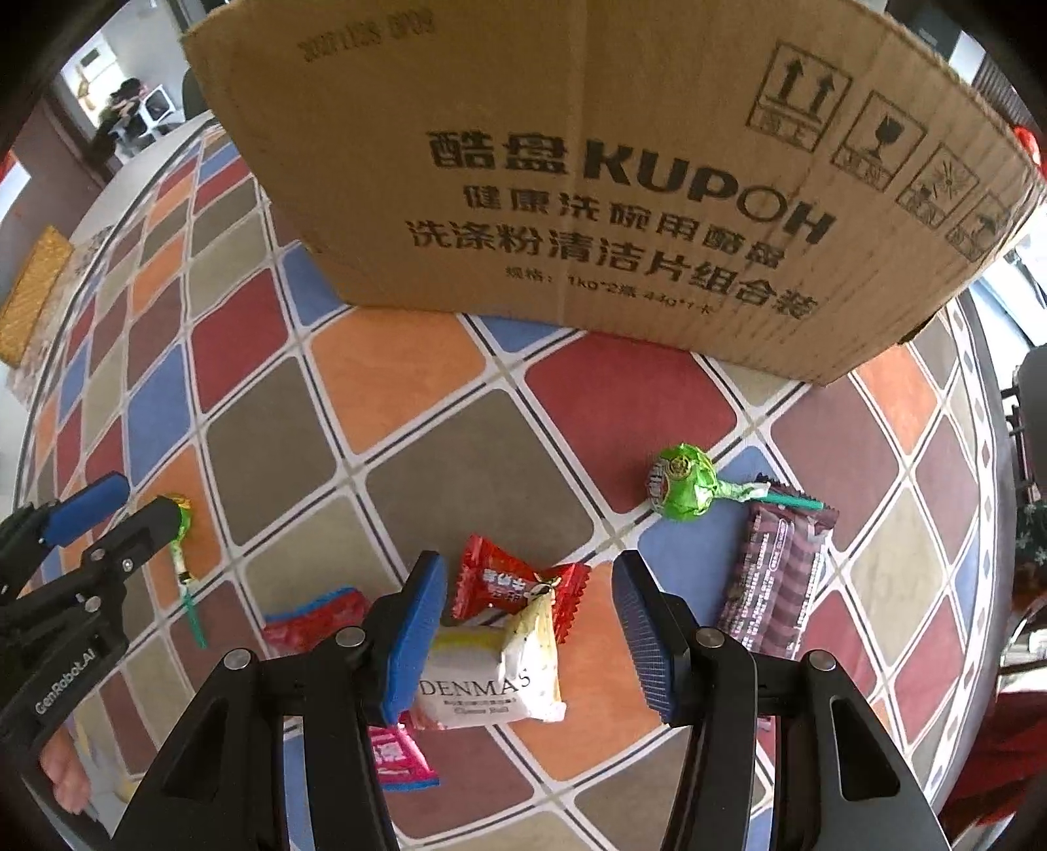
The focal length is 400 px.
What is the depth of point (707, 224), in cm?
8.5
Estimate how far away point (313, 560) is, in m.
0.140
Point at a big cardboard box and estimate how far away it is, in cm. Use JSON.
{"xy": [765, 184], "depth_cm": 6.6}
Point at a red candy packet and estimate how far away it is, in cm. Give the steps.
Location: (492, 577)
Endpoints: (458, 575), (577, 606)
Size in the image = √((577 − 458)² + (606 − 575)²) = 123 px
Physical size ≈ 4.0 cm
Distance from the camera = focal length × physical size ÷ size in the image = 400 × 4.0 ÷ 123 = 13.0 cm
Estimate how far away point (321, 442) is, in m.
0.153
